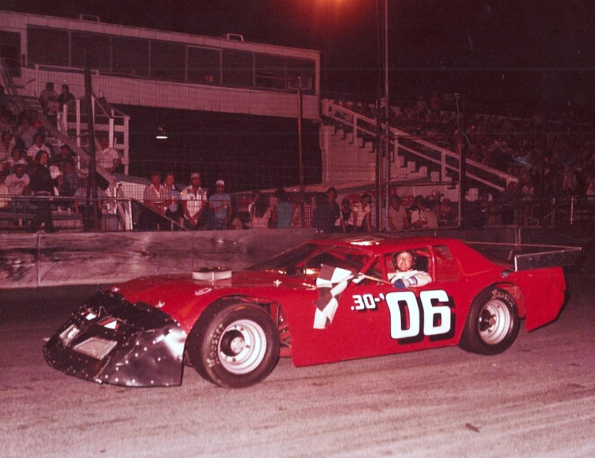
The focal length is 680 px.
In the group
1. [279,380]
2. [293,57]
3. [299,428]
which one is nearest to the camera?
[299,428]

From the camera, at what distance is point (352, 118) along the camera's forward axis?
21.6 metres

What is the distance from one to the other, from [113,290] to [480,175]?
13.7 metres

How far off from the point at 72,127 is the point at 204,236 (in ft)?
22.7

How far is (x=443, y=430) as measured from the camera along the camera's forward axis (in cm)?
425

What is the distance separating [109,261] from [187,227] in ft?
4.79

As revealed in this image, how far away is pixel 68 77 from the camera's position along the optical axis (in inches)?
771

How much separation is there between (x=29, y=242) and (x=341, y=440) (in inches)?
303

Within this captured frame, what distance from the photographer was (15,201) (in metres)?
10.7

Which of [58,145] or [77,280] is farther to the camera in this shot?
[58,145]

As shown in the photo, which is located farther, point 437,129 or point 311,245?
point 437,129

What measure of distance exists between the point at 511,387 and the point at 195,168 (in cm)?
875

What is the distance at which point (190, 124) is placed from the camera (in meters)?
22.0

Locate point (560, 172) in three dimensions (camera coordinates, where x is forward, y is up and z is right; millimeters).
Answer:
(18641, 1554, 7204)

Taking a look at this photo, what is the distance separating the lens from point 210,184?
489 inches

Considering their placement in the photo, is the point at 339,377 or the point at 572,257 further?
the point at 572,257

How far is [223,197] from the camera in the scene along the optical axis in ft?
39.4

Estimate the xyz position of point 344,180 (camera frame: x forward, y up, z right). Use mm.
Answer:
(14922, 1066, 1025)

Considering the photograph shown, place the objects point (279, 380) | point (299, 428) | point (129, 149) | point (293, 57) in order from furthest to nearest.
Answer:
point (293, 57) > point (129, 149) > point (279, 380) > point (299, 428)

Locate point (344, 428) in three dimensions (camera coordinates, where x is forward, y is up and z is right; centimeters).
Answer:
(427, -125, 30)

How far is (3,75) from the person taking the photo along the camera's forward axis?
17.3 metres

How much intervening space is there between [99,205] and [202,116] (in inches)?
467

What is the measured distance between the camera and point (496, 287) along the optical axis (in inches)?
255
